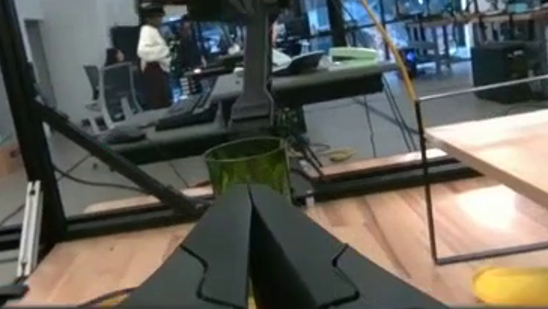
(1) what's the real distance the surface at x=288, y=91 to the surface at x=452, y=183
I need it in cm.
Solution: 50.2
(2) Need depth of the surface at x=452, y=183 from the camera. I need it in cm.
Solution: 77.8
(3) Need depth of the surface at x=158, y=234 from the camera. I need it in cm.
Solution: 73.8
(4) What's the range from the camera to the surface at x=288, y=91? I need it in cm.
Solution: 117.8
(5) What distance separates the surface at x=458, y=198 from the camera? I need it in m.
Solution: 0.725
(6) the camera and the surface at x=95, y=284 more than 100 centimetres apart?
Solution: No.
